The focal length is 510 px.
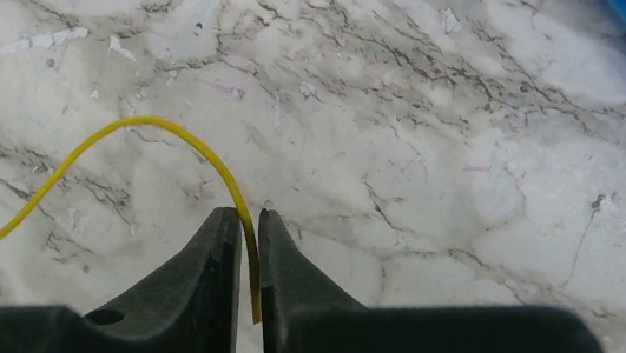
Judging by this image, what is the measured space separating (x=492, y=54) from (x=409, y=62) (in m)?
0.035

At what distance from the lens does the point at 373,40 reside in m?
0.231

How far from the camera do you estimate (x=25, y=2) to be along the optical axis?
25.2cm

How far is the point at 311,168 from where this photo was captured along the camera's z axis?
24.1 centimetres

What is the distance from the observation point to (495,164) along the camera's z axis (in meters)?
0.230

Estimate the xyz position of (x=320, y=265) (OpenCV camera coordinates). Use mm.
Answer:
(3, 42, 245)

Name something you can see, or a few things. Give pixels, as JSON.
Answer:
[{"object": "yellow wire", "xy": [140, 120]}]

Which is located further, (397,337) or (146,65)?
(146,65)

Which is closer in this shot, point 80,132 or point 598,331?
point 598,331

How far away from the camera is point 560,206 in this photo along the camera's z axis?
22.8cm

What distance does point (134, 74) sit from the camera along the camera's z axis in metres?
0.248

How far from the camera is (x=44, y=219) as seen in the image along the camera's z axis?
26.3 centimetres

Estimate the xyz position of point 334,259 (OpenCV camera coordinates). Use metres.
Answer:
(0.009, 0.039, 0.244)

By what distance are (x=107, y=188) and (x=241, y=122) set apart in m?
0.079

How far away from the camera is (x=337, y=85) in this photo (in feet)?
0.772

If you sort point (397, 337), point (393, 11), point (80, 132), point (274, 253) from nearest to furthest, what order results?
point (397, 337)
point (274, 253)
point (393, 11)
point (80, 132)

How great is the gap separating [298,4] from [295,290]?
177mm

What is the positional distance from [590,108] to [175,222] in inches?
7.64
